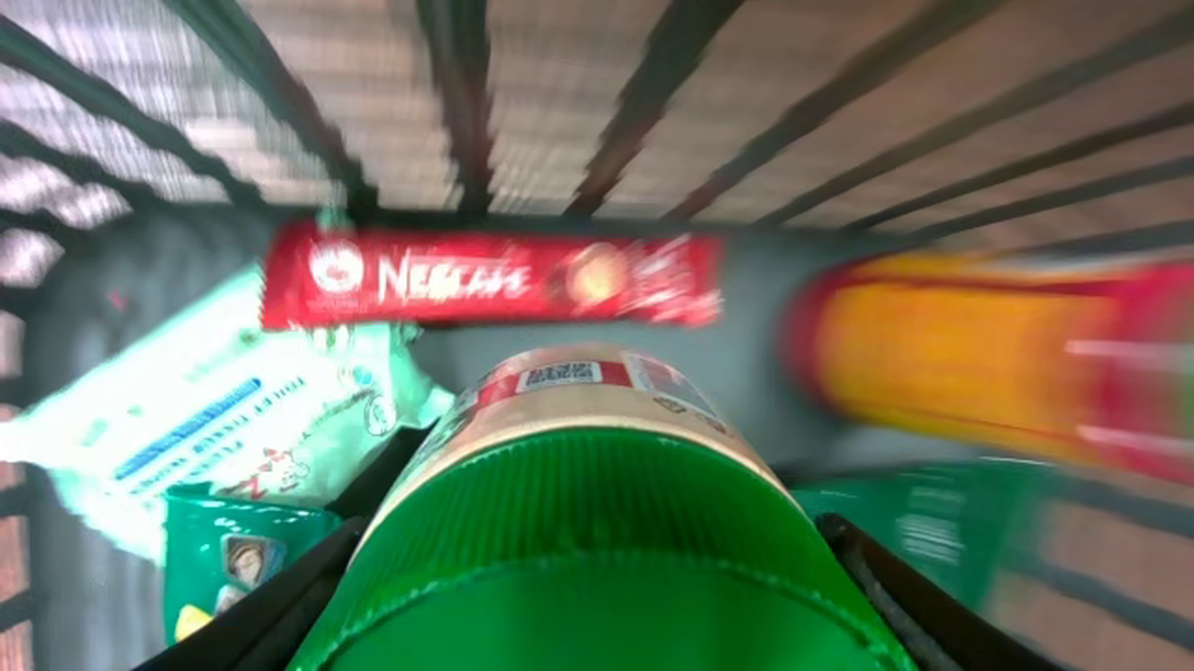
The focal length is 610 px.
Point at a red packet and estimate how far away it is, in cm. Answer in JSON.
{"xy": [370, 276], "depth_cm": 18.1}
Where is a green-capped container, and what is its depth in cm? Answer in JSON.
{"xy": [594, 548], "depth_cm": 5.9}
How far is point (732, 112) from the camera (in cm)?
12.5
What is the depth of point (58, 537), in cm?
19.8
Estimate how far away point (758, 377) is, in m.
0.237
